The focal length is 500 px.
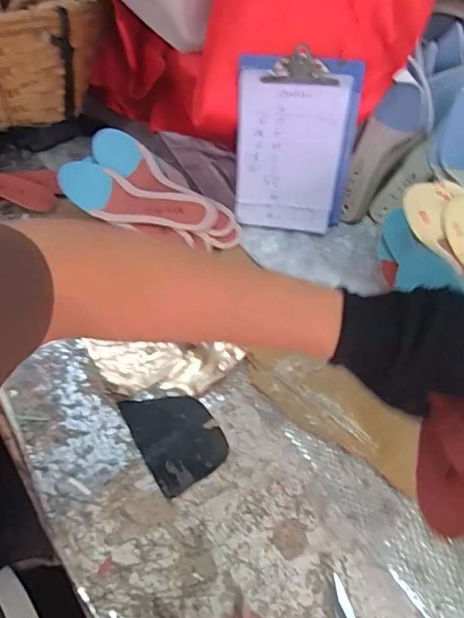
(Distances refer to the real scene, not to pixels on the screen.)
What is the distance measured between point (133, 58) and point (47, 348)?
1.510 feet

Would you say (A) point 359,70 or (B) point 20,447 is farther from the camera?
(A) point 359,70

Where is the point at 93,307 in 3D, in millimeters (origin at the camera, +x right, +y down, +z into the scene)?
(-97, -1, 360)

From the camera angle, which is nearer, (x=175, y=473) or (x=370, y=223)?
(x=175, y=473)

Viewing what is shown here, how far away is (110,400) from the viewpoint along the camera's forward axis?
54.1cm

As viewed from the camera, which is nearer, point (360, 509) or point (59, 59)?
point (360, 509)

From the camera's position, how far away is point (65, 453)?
19.73 inches

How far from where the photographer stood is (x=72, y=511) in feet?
1.529

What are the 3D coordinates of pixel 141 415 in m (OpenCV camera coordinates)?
(-0.093, 0.110, 0.532)

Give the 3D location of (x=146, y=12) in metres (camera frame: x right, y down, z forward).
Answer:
(-0.107, -0.373, 0.620)

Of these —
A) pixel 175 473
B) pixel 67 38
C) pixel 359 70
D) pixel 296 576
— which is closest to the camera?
pixel 296 576

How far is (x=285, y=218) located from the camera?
2.294 feet

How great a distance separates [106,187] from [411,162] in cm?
42.8

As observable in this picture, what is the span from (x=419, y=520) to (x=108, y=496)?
0.944ft

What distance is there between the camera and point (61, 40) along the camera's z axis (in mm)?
680

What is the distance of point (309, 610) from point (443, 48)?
671 millimetres

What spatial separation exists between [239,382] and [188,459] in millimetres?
101

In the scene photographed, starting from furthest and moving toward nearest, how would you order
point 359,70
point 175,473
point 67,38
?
point 67,38 → point 359,70 → point 175,473

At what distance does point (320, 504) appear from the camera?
1.571 ft

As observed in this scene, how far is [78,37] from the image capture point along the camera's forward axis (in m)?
0.699

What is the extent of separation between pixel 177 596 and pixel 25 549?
73.9 cm

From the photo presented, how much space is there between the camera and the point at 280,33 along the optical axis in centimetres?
60.5

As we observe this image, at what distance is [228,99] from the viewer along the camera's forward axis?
0.618m
